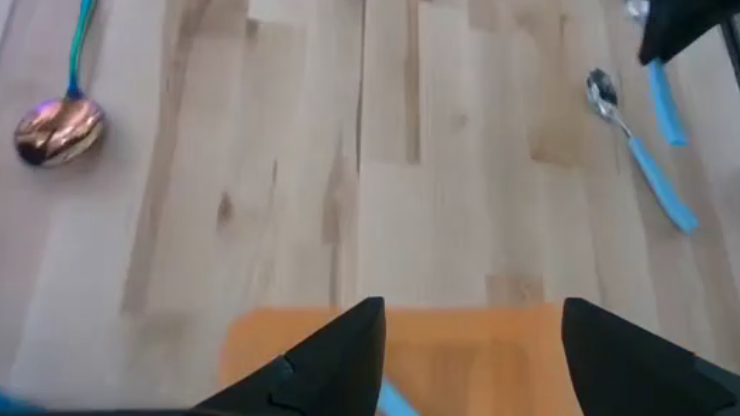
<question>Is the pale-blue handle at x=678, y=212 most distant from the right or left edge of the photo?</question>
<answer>left</answer>
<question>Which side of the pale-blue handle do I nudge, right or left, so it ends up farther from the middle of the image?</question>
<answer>left</answer>
